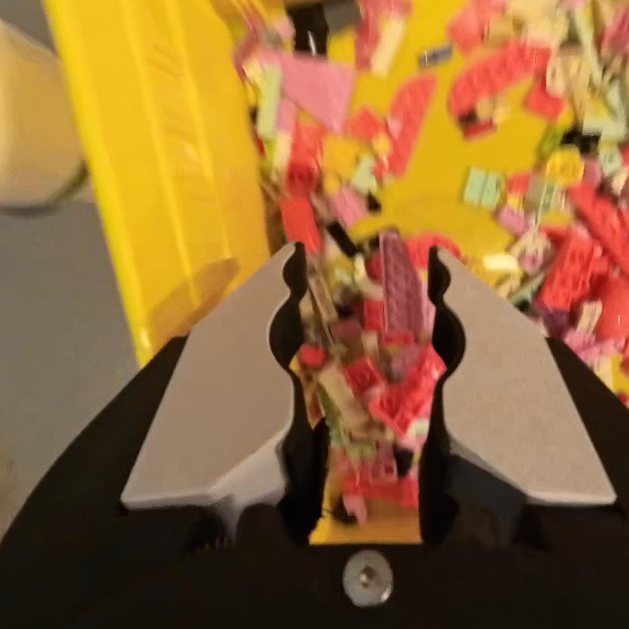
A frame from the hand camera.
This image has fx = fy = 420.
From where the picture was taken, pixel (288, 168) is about 20.4 cm away.
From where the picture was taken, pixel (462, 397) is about 7.7 cm away.
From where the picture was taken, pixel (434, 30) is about 18.0 cm away.
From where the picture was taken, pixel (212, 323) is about 10.2 cm away.
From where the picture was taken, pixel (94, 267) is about 25.4 cm away.
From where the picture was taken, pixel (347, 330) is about 21.4 cm away.
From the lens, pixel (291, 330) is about 10.5 cm away.
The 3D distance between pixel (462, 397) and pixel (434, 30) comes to 18.3 cm.
